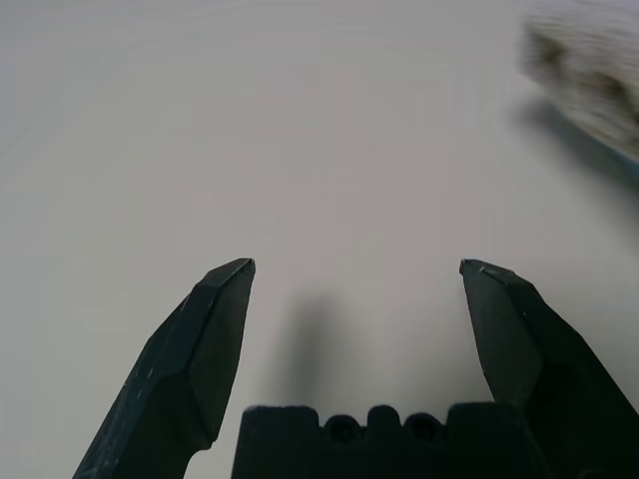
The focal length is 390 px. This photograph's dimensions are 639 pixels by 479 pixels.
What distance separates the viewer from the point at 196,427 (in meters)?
0.083

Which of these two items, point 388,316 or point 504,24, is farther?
point 504,24

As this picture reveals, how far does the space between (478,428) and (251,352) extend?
5.39 inches

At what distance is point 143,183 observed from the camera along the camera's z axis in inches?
10.88

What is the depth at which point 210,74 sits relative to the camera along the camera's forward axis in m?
0.353

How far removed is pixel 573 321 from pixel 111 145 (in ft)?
1.081

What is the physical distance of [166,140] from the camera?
0.303 meters

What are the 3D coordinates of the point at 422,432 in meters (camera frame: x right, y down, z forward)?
(0.018, 0.033, 0.067)

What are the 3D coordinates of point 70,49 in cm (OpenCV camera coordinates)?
(-28.2, -21.9, 44.9)

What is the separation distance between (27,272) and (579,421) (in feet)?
0.936

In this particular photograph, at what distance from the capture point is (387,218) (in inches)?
8.63

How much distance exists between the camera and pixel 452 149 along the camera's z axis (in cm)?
24.2

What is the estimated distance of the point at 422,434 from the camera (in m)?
0.066

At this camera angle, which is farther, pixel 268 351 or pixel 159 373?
pixel 268 351

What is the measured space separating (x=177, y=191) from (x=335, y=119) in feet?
0.396

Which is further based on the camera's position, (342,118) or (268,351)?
(342,118)

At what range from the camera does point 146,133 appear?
31.5 cm
